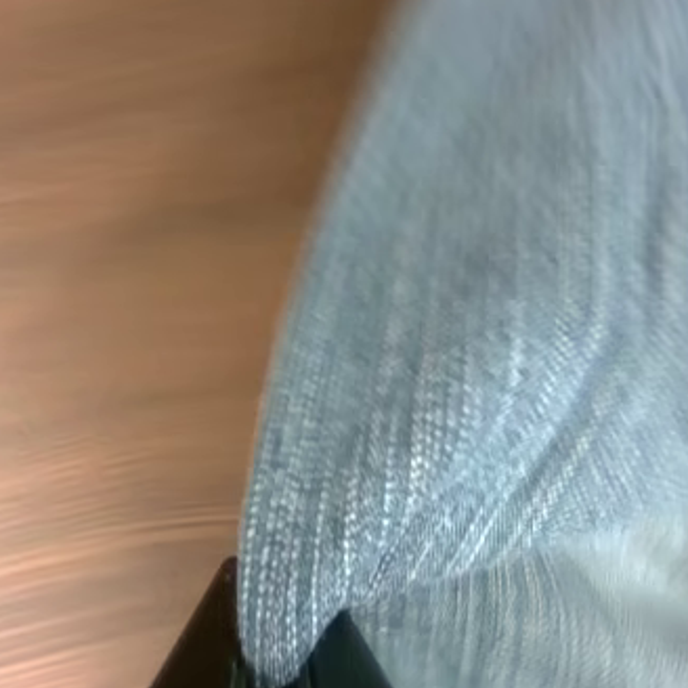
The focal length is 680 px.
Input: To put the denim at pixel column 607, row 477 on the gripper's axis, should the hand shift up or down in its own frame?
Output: down
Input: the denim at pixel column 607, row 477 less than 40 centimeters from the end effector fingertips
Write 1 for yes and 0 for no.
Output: 1
